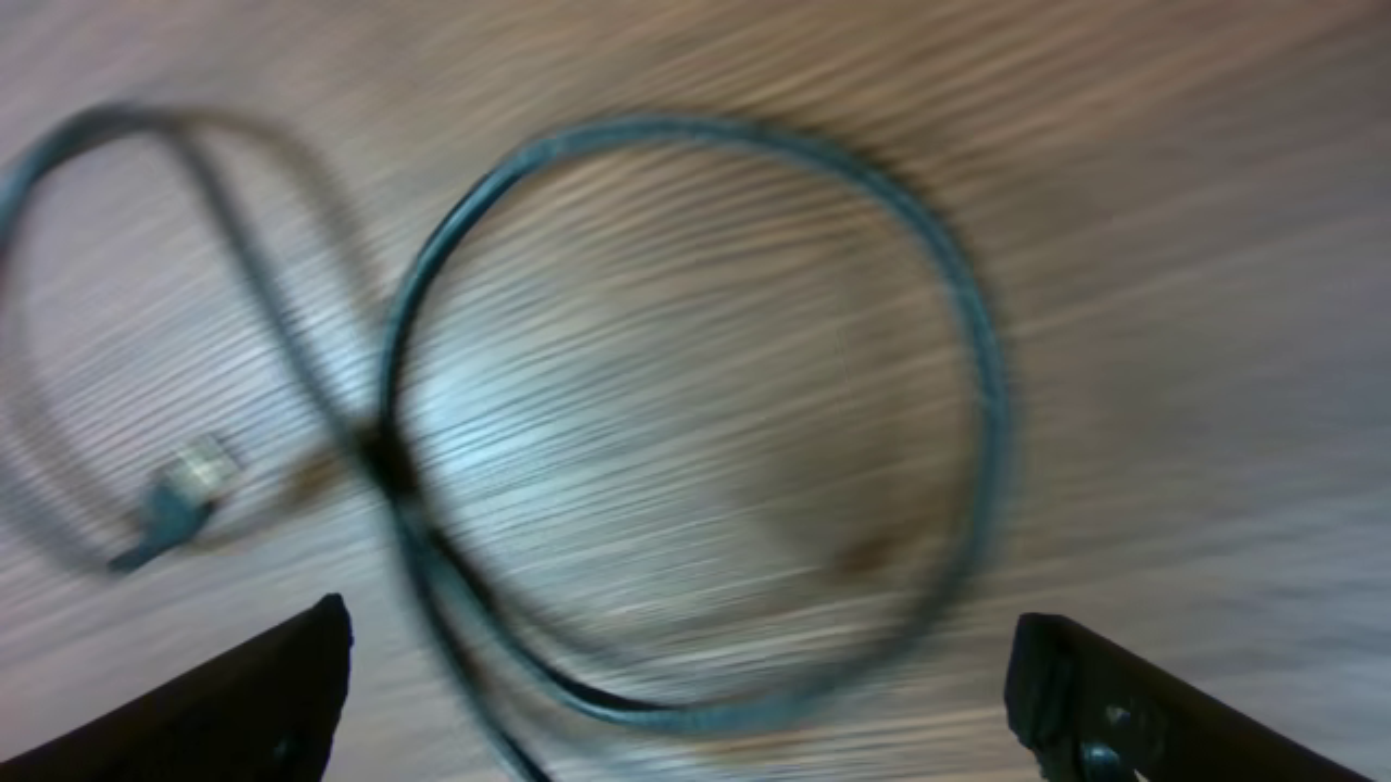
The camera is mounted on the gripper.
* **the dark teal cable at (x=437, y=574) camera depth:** 0.17 m.
